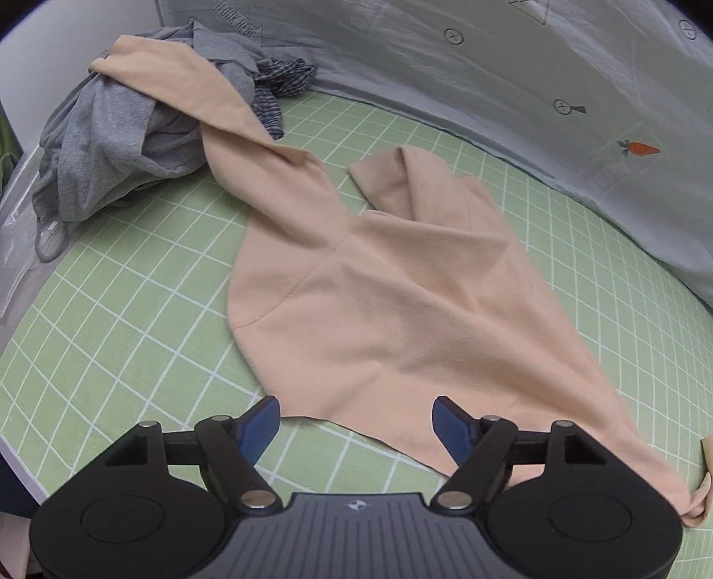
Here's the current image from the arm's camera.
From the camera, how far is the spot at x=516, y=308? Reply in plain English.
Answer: The camera depth at the spot at x=516, y=308 is 28.8 cm.
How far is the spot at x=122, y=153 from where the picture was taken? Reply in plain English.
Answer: In camera coordinates, the spot at x=122, y=153 has a depth of 21.5 cm.
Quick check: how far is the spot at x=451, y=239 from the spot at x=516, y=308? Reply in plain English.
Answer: The distance separating the spot at x=451, y=239 and the spot at x=516, y=308 is roughly 8.9 cm.
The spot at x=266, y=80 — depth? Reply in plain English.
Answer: In this image, the depth of the spot at x=266, y=80 is roughly 40.9 cm.
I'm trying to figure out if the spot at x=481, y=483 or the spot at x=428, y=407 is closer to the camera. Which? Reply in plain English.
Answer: For the spot at x=481, y=483 versus the spot at x=428, y=407, closer to the camera is the spot at x=481, y=483.
